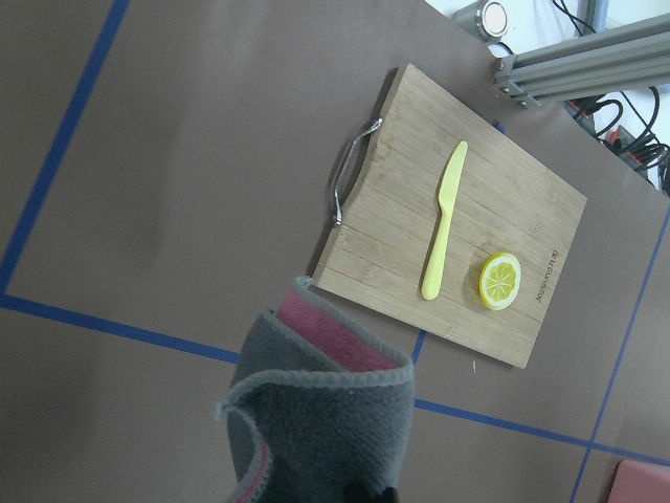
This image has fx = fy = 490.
**Question:** Does the gap between the lens and the point at 316,105 exceed 800mm? (Y/N)
**Answer:** N

**Question:** Which is the closer of the two, the point at 12,453 or the point at 456,180? Answer in a sentence.
**Answer:** The nearer one is the point at 12,453.

**Question:** I want the one farther from the camera, the point at 111,291 or the point at 297,215. Answer in a sentence.
**Answer:** I think the point at 297,215.

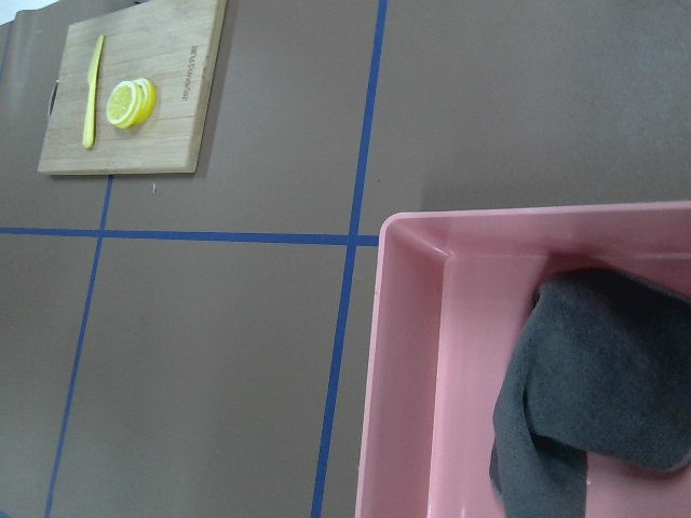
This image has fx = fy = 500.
**Question:** Does the gap between the lens and the point at 431,454 exceed 600mm? (Y/N)
**Answer:** N

**Question:** Which is the closer of the two, the point at 564,41 or the point at 24,166? Answer in a sentence.
**Answer:** The nearer one is the point at 564,41.

**Question:** I want the one farther from the camera, the point at 587,203 or the point at 69,183. Answer in a sentence.
**Answer:** I think the point at 69,183.

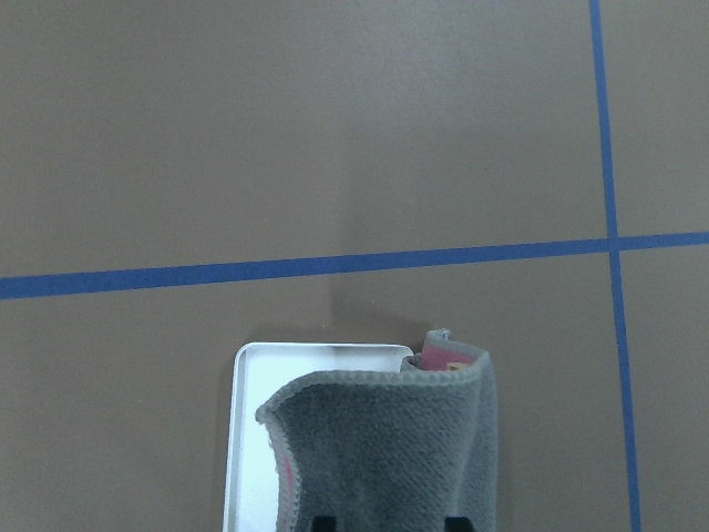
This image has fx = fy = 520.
**Question:** Does the gap between the lens and the point at 326,318 exceed 400mm? (Y/N)
**Answer:** N

**Question:** Which is the closer of the two, the point at 337,134 or the point at 559,339? Answer in a sentence.
**Answer:** The nearer one is the point at 337,134.

